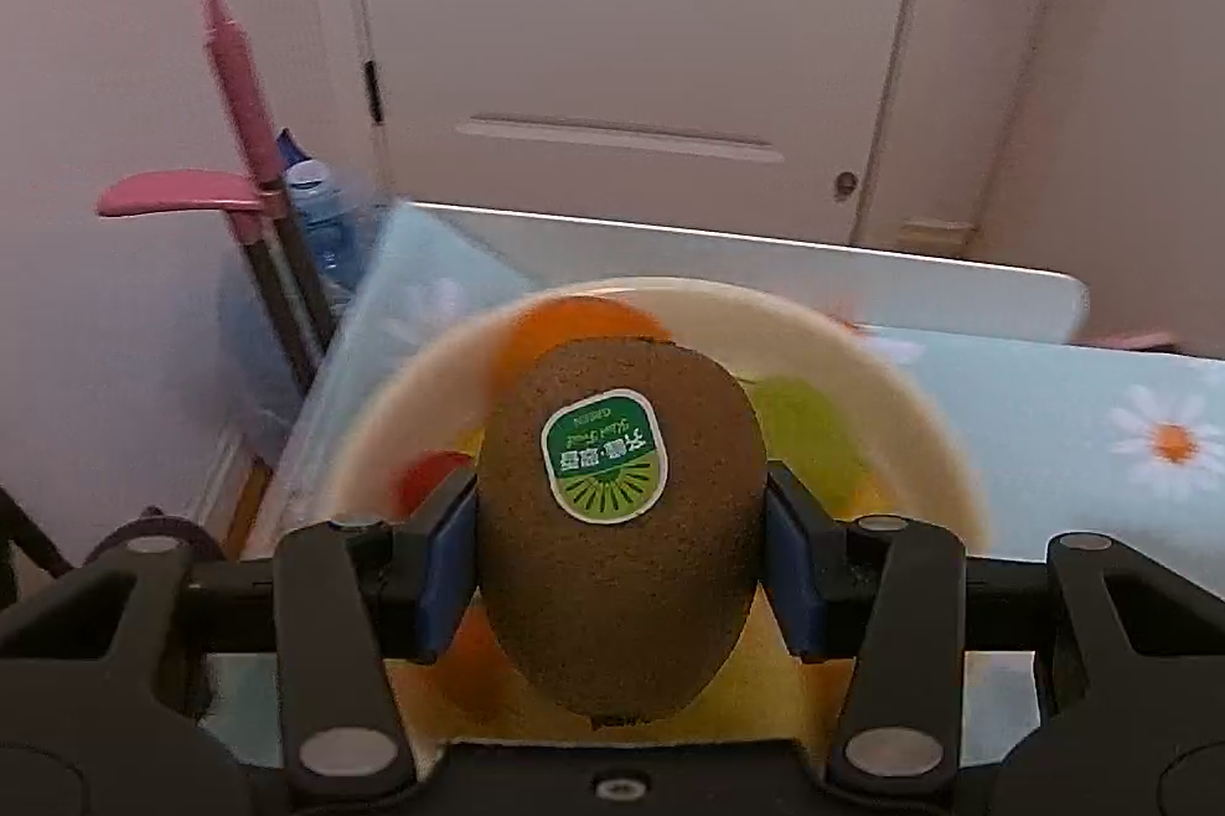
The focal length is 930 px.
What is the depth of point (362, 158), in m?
1.442
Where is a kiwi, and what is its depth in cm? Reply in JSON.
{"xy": [623, 455], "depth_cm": 13.0}
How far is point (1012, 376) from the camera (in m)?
0.339
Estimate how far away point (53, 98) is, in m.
0.706
